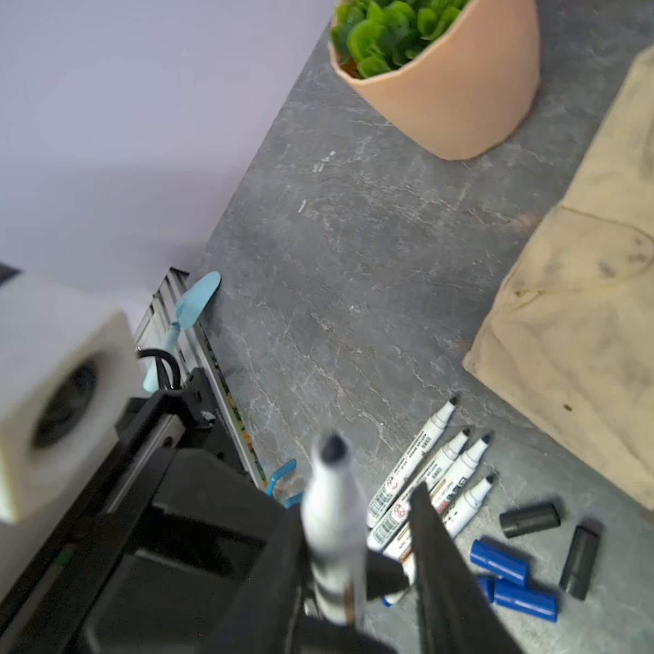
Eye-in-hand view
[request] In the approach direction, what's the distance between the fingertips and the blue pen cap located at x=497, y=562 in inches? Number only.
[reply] 3.1
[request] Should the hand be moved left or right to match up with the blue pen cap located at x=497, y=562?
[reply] right
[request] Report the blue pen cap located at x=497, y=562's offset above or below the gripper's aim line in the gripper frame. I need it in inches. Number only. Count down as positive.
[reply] 5.9
